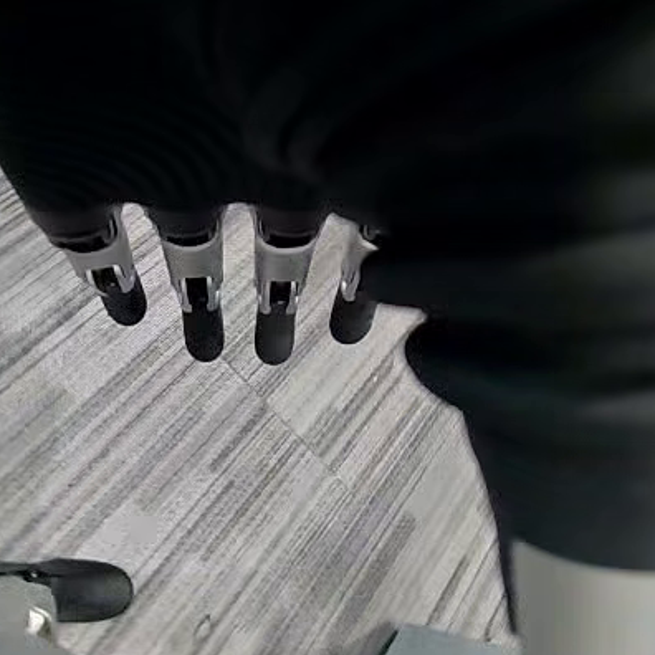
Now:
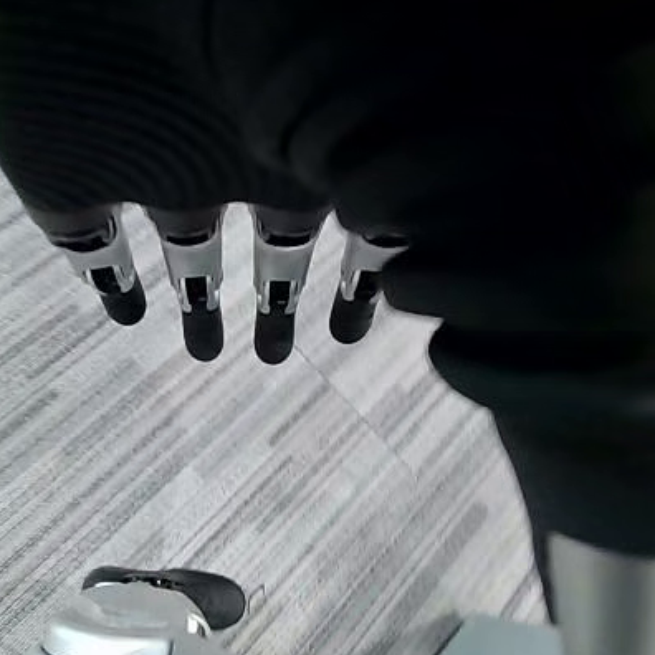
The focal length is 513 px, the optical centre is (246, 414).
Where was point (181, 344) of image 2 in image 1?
[121, 365]
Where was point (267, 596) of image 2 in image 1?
[213, 625]
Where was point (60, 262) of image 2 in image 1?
out of view
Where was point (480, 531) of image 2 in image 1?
[410, 541]
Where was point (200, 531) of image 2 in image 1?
[144, 566]
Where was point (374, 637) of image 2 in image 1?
[316, 654]
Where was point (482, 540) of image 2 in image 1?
[411, 549]
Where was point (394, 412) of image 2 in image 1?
[330, 431]
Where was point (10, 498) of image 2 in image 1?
out of view
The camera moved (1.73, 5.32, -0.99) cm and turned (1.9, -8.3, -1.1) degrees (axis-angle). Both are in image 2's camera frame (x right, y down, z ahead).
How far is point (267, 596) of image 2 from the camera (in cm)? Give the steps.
Same point in image 1: (213, 625)
Lens distortion: small
Without the rotation = (213, 625) rotated by (-1.9, 8.3, 1.1) degrees = (283, 645)
Shift in y = 645 - 596 = 49 px
Pixels from centre = 645 - 414 = 231 px
Depth = (focal length × move down - pixels from centre × move ahead) / shift = (513 × 5.32 - 231 × (-0.99)) / 49 = (2729.16 - (-228.69)) / 49 = 2957.85 / 49 = 60.4 cm
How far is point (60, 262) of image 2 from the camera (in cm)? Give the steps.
Same point in image 1: out of view, so can't triangulate
Depth by eye ≈ 60.8 cm
